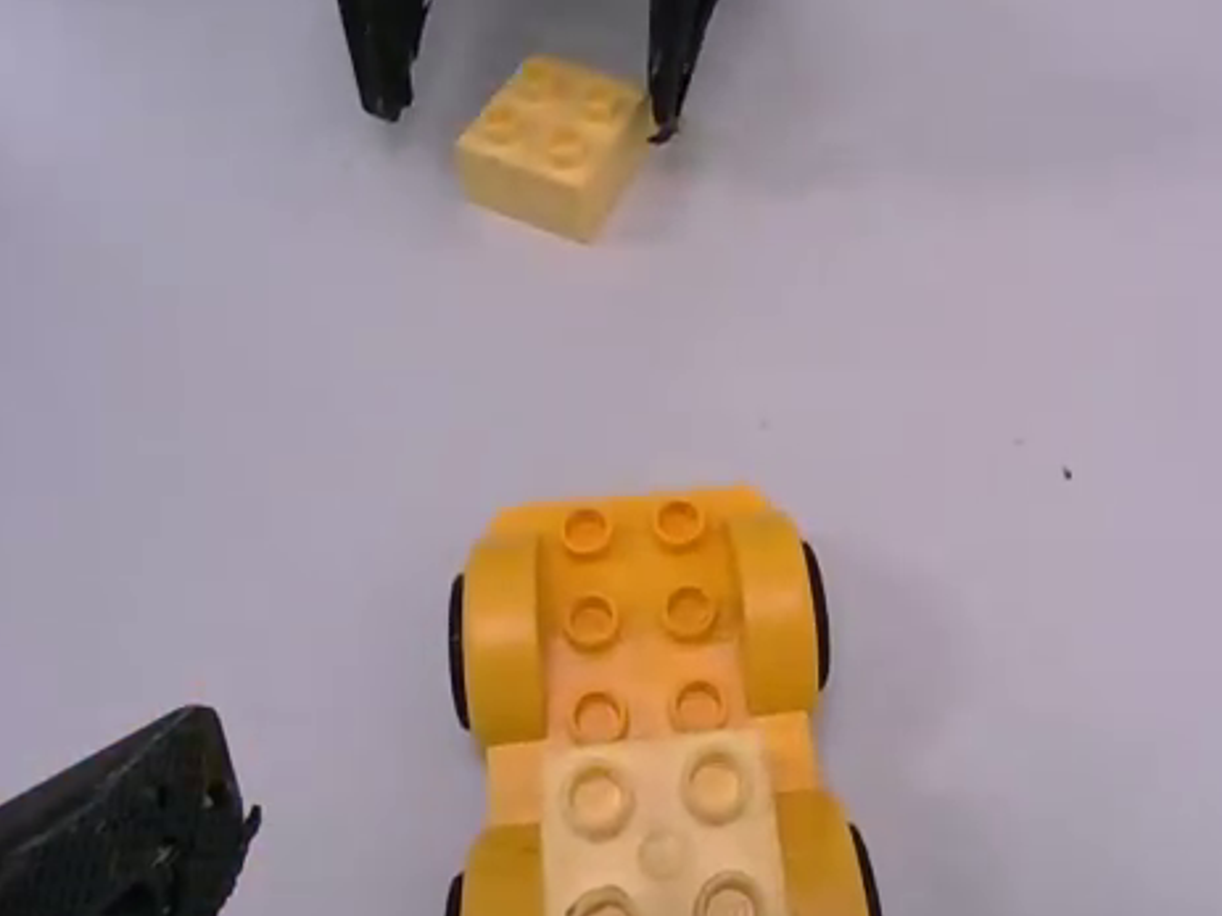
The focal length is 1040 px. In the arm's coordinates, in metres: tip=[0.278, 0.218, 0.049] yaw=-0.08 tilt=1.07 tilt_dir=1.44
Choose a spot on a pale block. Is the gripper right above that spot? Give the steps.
Pale block: pixel (658, 872)
Where the gripper would land: (717, 862)
Gap right in the picture ≈ -0.008 m
Gap up in the picture ≈ -0.002 m
Picture right, in the arm's axes = (cos(yaw), sin(yaw)) = (cos(-0.08), sin(-0.08)) = (0.997, -0.080)
Picture up, in the arm's axes = (-sin(yaw), cos(yaw)) = (0.080, 0.997)
Move = gap right × picture right + gap up × picture up = -0.008 × (0.997, -0.080) + (-0.002) × (0.080, 0.997) = (-0.008, -0.001) m
New position = tip + move = (0.278, 0.218) + (-0.008, -0.001) = (0.270, 0.217) m
Distance to move = √((-0.008)² + (-0.001)²) = 0.008 m
Lined up (within 0.02 m)? 0.008 < 0.02, so yes
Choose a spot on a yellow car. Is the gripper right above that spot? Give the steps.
Yellow car: pixel (642, 650)
Where the gripper would land: (717, 862)
Gap right in the picture ≈ -0.012 m
Gap up in the picture ≈ 0.034 m
Picture right, in the arm's axes = (cos(yaw), sin(yaw)) = (cos(-0.08), sin(-0.08)) = (0.997, -0.080)
Picture up, in the arm's axes = (-sin(yaw), cos(yaw)) = (0.080, 0.997)
Move = gap right × picture right + gap up × picture up = -0.012 × (0.997, -0.080) + 0.034 × (0.080, 0.997) = (-0.009, 0.035) m
New position = tip + move = (0.278, 0.218) + (-0.009, 0.035) = (0.269, 0.253) m
Distance to move = √((-0.009)² + 0.035²) = 0.036 m
Lined up (within 0.02 m)? 0.036 ≥ 0.02, so no
